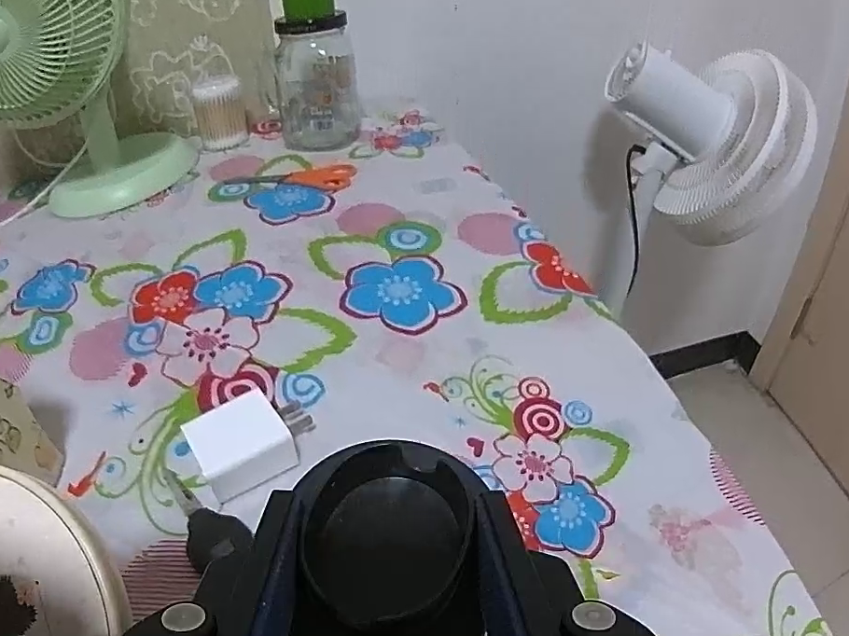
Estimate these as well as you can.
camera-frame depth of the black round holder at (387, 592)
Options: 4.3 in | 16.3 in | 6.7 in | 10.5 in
4.3 in
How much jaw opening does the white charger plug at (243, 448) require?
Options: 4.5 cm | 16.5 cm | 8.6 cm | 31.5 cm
4.5 cm
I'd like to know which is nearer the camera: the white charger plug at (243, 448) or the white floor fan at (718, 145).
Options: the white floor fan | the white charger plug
the white charger plug
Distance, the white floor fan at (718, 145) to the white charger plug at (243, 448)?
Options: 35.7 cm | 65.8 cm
65.8 cm
